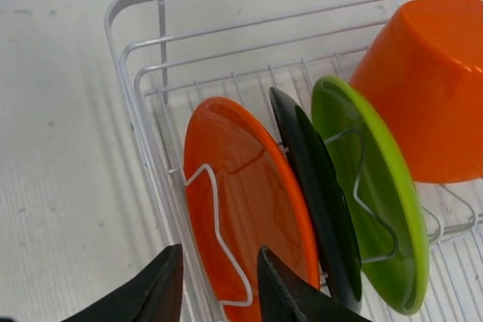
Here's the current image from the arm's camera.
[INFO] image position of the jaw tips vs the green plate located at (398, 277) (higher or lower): Higher
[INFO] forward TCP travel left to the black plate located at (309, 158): 58 mm
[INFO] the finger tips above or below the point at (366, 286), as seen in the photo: Above
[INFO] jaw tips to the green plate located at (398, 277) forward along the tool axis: 34 mm
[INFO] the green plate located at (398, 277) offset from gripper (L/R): Right by 106 mm
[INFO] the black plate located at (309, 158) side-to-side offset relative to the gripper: Right by 44 mm
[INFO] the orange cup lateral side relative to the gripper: Right
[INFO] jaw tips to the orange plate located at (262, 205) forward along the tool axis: 39 mm
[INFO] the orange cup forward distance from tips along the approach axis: 109 mm
